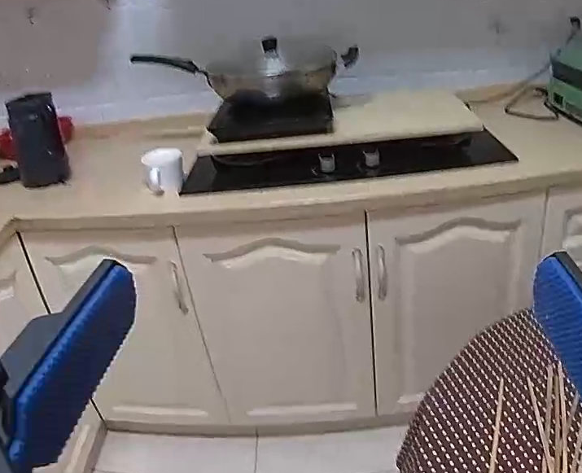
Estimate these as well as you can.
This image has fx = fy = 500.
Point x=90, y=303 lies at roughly 10.3 centimeters from the camera.
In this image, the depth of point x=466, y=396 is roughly 61.3 centimeters.
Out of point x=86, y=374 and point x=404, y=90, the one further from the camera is point x=404, y=90.
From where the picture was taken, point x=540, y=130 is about 115.9 centimeters away.
